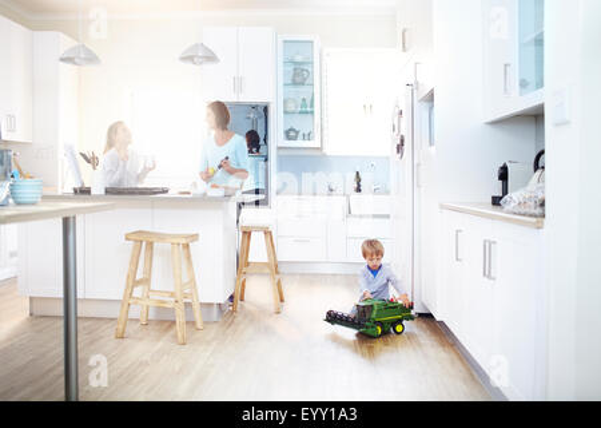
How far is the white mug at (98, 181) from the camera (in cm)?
327.7
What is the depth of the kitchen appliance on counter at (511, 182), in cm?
258.0
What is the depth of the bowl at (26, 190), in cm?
197.8
